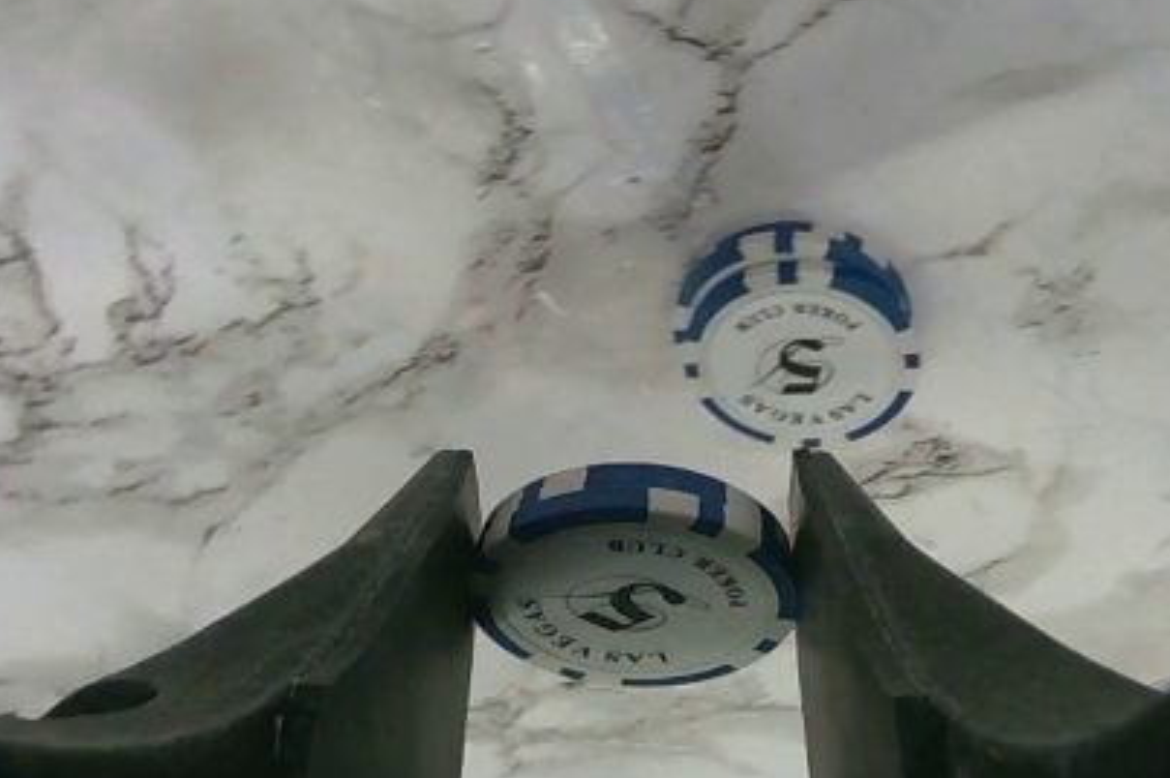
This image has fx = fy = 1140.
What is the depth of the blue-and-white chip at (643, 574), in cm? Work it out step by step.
True span: about 3.7 cm
Opposite edges: (477, 574), (788, 574)
Apparent span = 788 - 477 = 311 px
Depth = focal length * true span / apparent span = 1140 * 3.7 / 311 = 13.6 cm
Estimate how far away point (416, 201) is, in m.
0.194
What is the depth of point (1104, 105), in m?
0.167
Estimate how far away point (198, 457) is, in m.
0.245
